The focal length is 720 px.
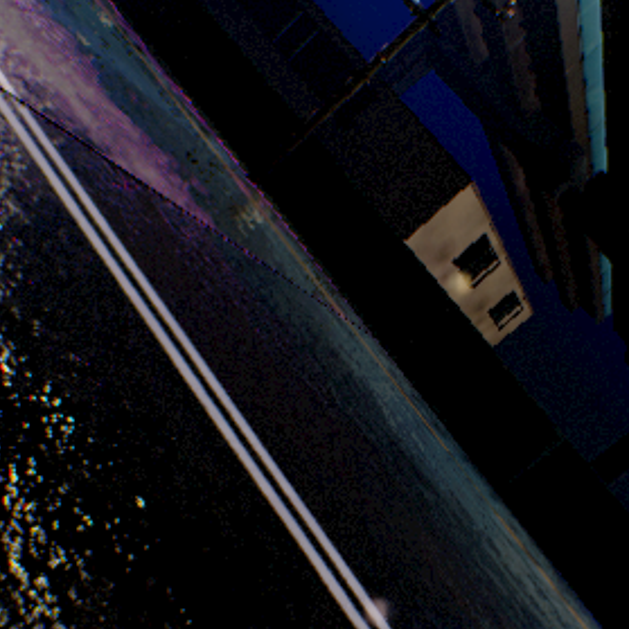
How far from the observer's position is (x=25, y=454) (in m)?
2.42

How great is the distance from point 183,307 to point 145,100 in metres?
5.93

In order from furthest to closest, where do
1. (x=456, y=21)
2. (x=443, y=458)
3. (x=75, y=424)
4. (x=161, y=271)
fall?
1. (x=456, y=21)
2. (x=443, y=458)
3. (x=161, y=271)
4. (x=75, y=424)

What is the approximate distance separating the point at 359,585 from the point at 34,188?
279 cm

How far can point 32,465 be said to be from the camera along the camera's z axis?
7.88 ft

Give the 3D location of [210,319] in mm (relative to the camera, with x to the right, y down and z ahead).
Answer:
(-671, 74, 5183)

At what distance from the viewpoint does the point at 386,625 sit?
3.56 m

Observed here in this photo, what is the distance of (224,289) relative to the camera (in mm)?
6105

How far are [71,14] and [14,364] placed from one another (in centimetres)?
850

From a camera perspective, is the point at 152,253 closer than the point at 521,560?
Yes

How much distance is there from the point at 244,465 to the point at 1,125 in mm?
2521

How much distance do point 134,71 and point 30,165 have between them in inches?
280

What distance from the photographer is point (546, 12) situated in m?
38.0

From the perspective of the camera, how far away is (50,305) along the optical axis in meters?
3.40

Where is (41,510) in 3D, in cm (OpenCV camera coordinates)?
(-80, 61, 226)

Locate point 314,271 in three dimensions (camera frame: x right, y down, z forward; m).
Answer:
(0.08, -0.58, 11.61)

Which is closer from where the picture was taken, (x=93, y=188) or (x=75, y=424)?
(x=75, y=424)

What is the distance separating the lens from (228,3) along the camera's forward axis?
28.9m

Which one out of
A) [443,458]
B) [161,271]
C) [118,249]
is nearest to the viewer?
[118,249]

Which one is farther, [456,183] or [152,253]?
[456,183]

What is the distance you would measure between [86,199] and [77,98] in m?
2.34

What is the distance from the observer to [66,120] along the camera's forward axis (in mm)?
6049

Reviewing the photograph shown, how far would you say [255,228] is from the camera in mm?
9851
